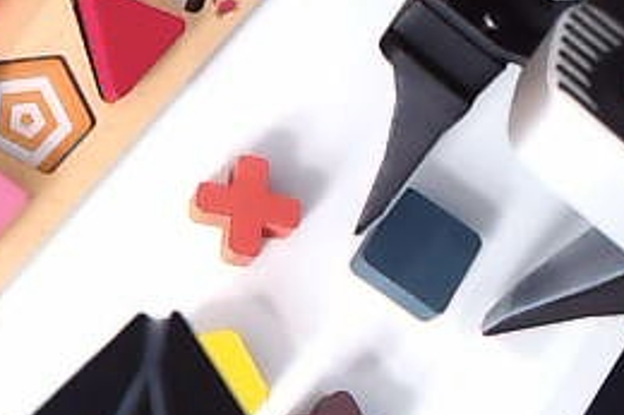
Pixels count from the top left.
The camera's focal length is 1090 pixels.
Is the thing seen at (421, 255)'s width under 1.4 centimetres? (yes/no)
No

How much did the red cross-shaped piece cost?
Can't tell from the photo.

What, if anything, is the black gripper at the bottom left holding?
It doesn't appear to be holding anything.

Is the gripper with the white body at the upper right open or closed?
Open.

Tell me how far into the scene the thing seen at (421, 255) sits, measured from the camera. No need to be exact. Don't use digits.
Thirty-three centimetres

